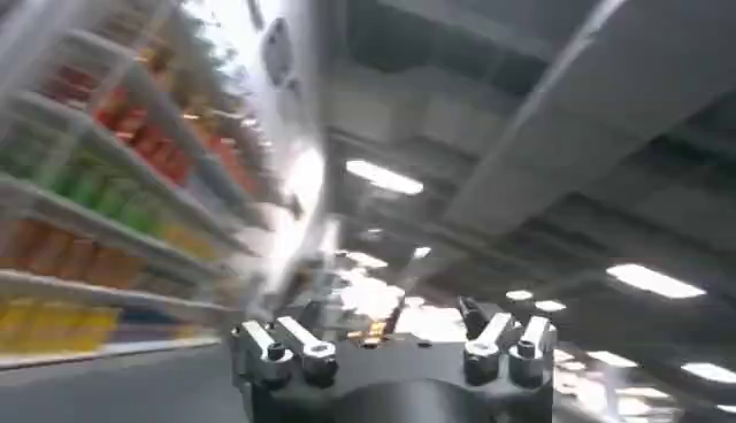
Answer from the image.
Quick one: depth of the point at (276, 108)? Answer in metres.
around 4.29m
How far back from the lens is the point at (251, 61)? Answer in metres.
around 3.25m
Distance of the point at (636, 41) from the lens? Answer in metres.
around 2.57m
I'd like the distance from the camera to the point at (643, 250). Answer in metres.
around 5.70m
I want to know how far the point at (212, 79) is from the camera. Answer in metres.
around 2.21m
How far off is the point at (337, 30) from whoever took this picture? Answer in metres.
around 5.09m
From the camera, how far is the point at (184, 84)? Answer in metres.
around 2.16m
